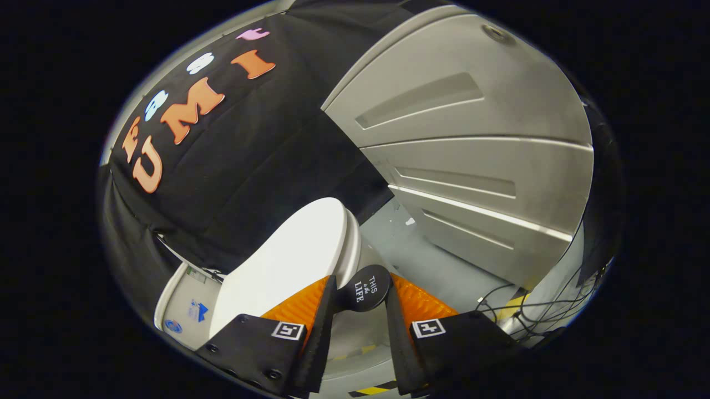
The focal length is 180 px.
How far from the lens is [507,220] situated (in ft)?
0.416
